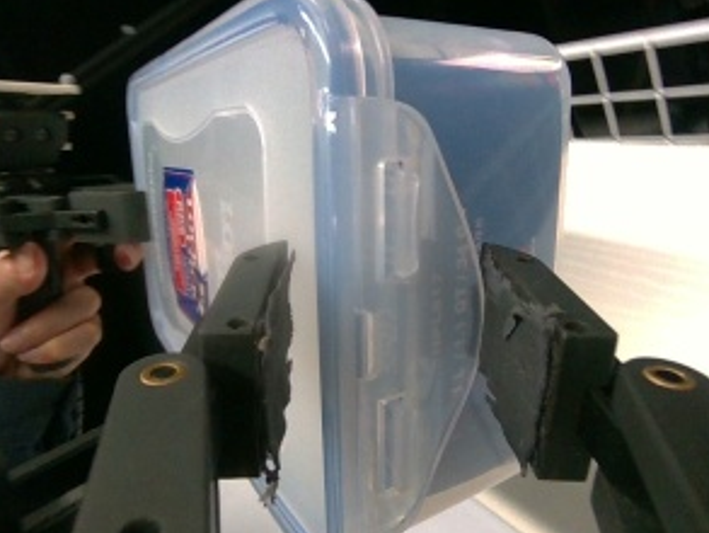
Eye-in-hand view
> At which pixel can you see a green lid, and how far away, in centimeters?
green lid not visible
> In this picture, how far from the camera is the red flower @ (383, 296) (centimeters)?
no red flower in view
